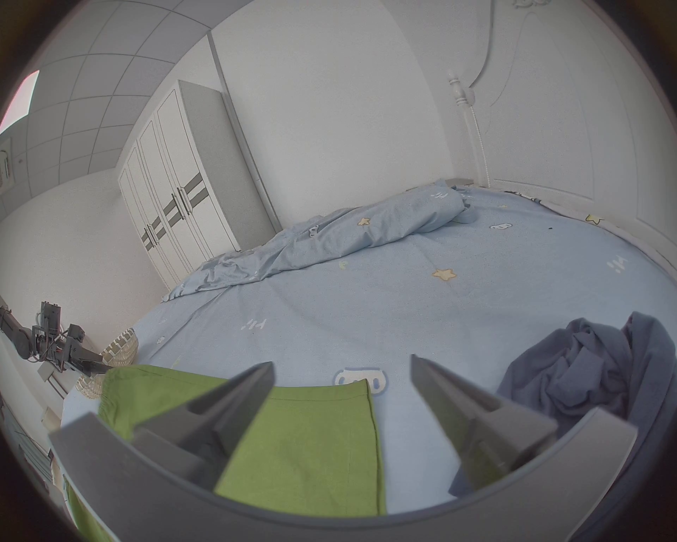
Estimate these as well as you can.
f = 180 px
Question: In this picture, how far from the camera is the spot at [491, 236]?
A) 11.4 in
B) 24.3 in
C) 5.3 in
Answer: A

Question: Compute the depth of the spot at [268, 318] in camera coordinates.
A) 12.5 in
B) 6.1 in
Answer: A

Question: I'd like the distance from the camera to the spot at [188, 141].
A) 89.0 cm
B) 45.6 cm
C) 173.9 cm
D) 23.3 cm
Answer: A

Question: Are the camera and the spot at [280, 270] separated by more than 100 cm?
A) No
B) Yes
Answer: A

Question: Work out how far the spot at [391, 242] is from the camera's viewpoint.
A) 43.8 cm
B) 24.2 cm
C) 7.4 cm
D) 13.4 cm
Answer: A

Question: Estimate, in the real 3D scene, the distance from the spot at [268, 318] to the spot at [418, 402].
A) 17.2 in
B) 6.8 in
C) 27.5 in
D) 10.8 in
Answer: D

